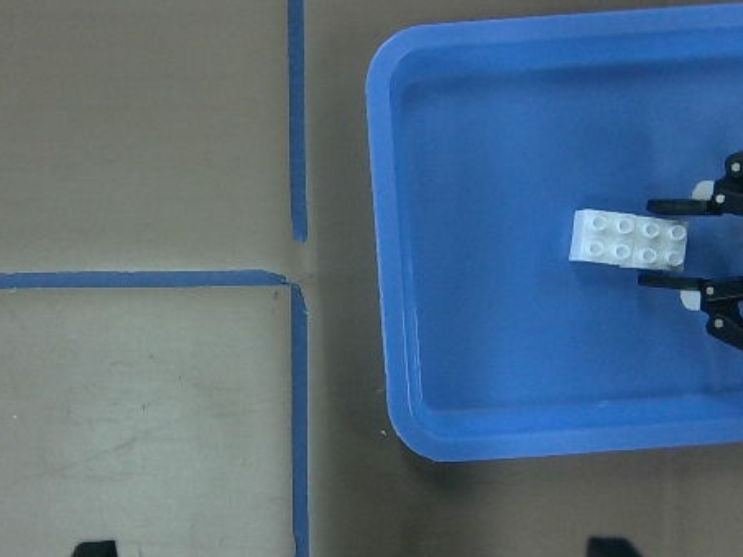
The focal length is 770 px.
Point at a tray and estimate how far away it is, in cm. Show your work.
Location: (507, 124)
Edges: (590, 15), (619, 449)
Apparent size = √((619 − 590)² + (449 − 15)²) = 435 px
Real size ≈ 25.9 cm
Distance from the camera = focal length × real size / apparent size = 770 × 25.9 / 435 = 45.8 cm
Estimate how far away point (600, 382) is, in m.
0.487
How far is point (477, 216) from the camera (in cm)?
48.1
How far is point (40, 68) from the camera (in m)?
0.473
